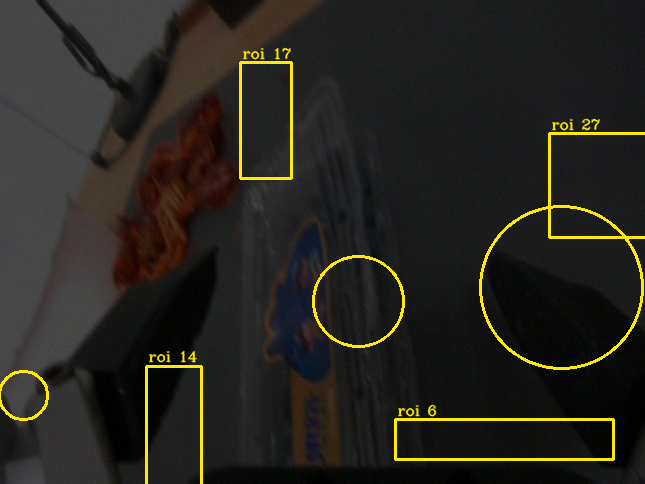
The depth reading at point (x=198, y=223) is 35.8 cm.
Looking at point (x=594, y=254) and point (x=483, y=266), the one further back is point (x=483, y=266).
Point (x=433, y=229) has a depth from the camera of 19.0 cm.
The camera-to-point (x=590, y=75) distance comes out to 16.5 cm.
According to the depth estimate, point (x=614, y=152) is 14.8 cm from the camera.
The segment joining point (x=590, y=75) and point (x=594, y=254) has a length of 7.4 cm.
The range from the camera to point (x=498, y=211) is 17.1 cm.
